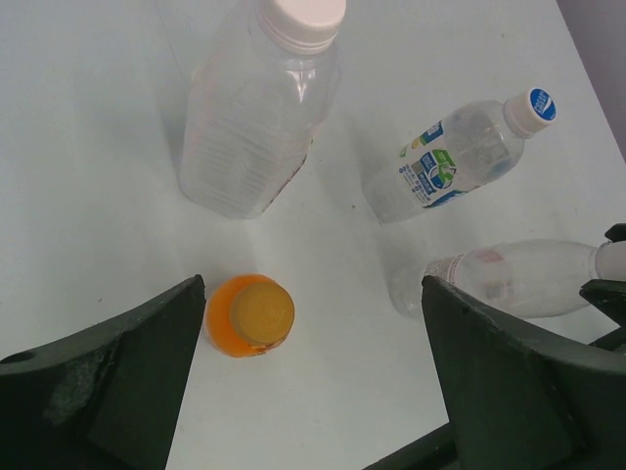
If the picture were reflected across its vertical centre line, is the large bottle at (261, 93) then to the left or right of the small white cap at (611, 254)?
right
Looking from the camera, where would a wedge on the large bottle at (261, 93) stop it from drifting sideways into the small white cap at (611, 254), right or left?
right
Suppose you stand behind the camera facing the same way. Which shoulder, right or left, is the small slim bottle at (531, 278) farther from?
left
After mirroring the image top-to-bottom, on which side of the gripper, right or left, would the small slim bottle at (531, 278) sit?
right
